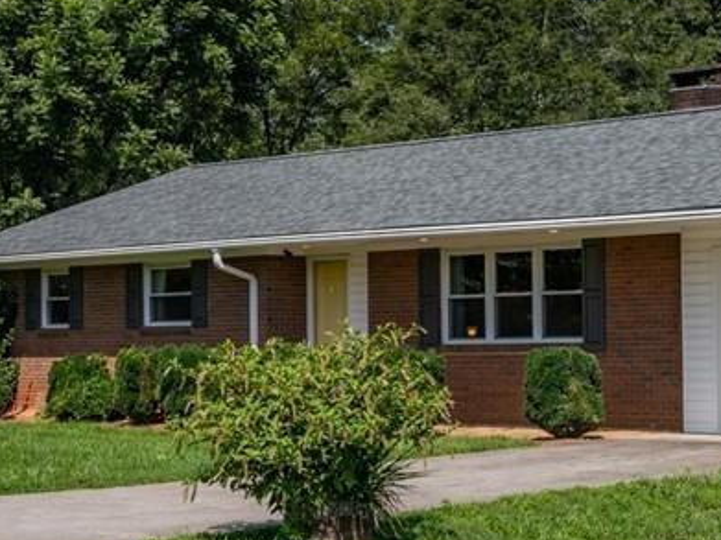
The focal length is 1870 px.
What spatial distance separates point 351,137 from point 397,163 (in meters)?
20.0

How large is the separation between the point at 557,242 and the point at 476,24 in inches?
942

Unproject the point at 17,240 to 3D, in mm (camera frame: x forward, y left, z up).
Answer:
(31661, 5713, 491)

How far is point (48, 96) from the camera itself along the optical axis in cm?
3646

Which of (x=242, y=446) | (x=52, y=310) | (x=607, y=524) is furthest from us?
(x=52, y=310)

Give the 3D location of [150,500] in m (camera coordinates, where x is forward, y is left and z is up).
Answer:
(16.67, 1.85, -2.04)

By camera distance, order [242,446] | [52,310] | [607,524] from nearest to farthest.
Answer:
[242,446] < [607,524] < [52,310]

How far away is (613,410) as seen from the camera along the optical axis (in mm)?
22957

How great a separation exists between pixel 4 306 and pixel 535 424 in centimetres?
1183

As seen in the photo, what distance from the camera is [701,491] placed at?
54.5ft

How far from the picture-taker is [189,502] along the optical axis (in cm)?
1602

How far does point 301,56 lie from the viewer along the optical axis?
51.9 metres

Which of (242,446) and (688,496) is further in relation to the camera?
(688,496)

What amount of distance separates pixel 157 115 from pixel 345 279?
1265 centimetres

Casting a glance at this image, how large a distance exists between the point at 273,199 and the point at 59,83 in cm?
911

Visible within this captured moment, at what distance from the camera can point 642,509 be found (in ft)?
51.8

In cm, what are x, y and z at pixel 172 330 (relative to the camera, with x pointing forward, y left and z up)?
(2861, 284, -93)

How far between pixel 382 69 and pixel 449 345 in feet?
79.3

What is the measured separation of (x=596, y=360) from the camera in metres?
23.0

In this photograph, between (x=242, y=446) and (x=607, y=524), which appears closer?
(x=242, y=446)

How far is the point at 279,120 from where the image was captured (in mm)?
53329

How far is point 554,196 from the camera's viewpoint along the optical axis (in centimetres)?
2373
